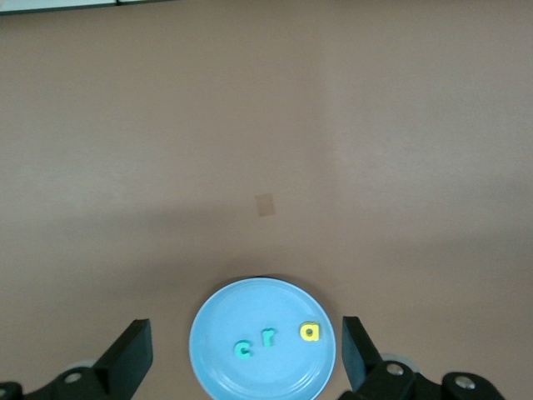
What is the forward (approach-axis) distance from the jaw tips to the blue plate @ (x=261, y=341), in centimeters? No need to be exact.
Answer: 28 centimeters
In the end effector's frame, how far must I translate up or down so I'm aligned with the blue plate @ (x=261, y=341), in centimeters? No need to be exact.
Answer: down 16 centimeters
